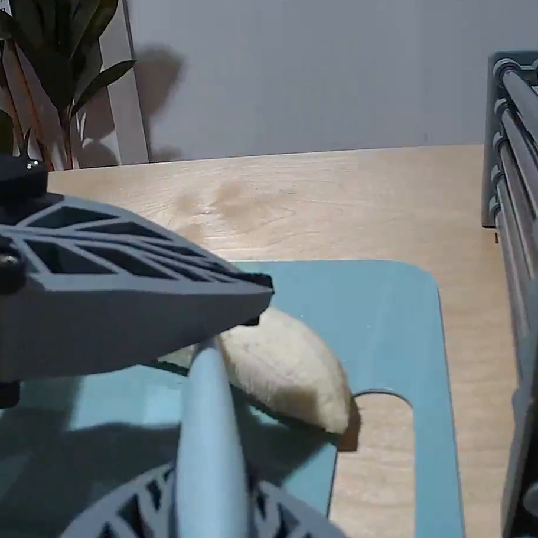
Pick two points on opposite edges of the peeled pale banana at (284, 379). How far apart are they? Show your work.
True size ≈ 2.7 cm
Opposite edges: (264, 407), (318, 335)
Apparent size = sqrt((318 - 264)^2 + (407 - 335)^2) = 90 px
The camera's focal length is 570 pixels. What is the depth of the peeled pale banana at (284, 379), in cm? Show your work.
Distance = focal length * true size / apparent size = 570 * 2.7 / 90 = 17.1 cm
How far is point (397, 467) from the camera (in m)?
0.15
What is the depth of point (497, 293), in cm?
23.3
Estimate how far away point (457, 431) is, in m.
0.16
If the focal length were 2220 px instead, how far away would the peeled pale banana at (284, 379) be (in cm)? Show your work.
Distance = focal length * true size / apparent size = 2220 * 2.7 / 90 = 66.6 cm
